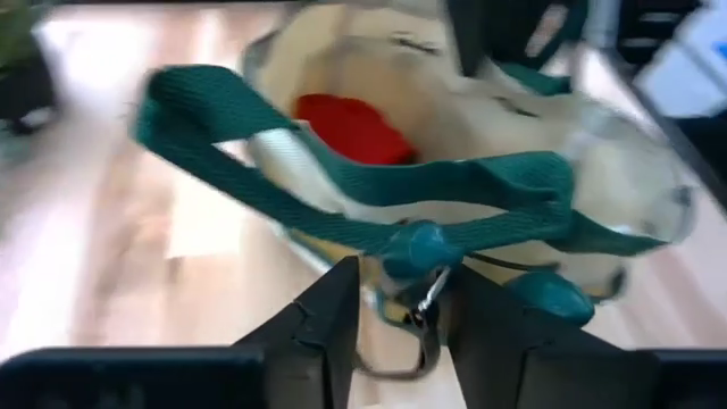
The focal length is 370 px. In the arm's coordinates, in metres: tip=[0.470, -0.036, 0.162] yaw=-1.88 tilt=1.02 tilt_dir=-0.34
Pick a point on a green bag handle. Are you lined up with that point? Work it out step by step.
Green bag handle: at (202, 109)
Going straight down, the gripper lands at: (400, 271)
Error right in the image ~ -0.057 m
Error up in the image ~ 0.031 m
Image right, in the arm's axes = (cos(yaw), sin(yaw)) = (cos(-1.88), sin(-1.88)) = (-0.304, -0.953)
Image up, in the arm's axes = (-sin(yaw), cos(yaw)) = (0.953, -0.304)
Move = error right * image right + error up * image up = -0.057 * (-0.304, -0.953) + 0.031 * (0.953, -0.304) = (0.047, 0.045) m
Goal = tip + move = (0.470, -0.036) + (0.047, 0.045) = (0.517, 0.009) m
Length of the move = sqrt(0.047**2 + 0.045**2) = 0.065 m
Lined up (within 0.02 m)? 0.065 >= 0.02, so no
